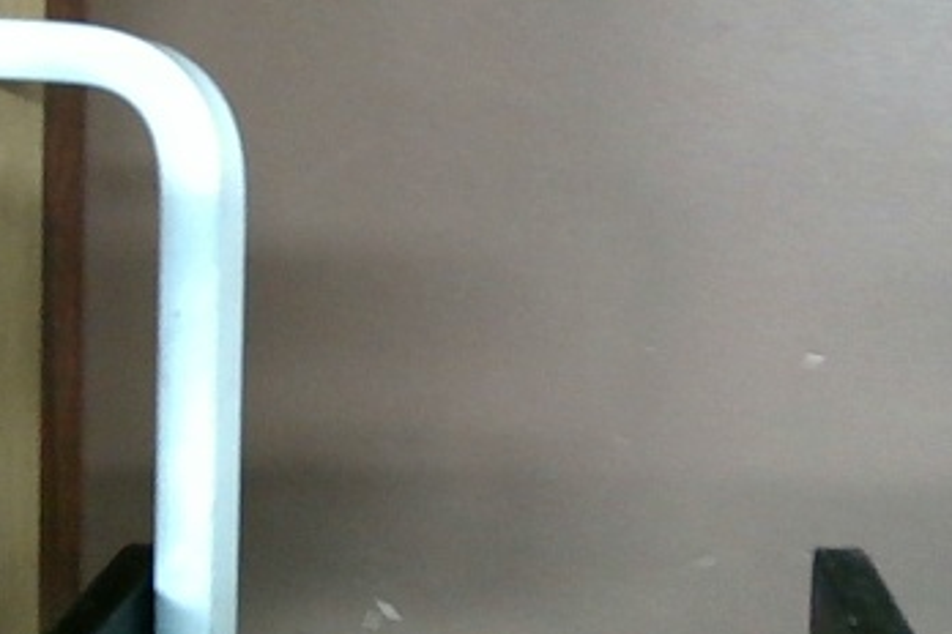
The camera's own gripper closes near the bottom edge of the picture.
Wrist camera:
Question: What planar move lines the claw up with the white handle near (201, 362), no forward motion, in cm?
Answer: left by 3.3 centimeters and up by 4.7 centimeters

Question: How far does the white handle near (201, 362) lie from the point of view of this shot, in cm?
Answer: about 12.7 centimeters

